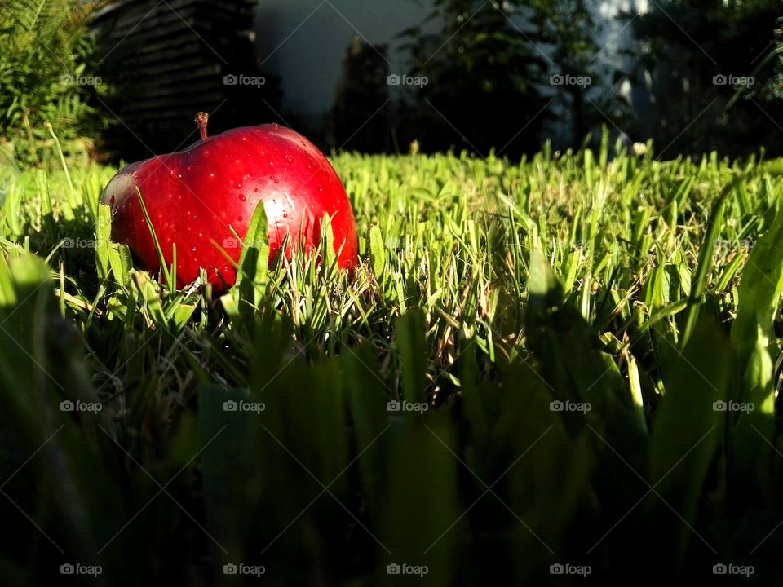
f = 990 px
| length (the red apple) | 0.07 m |
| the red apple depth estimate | 0.30 m |
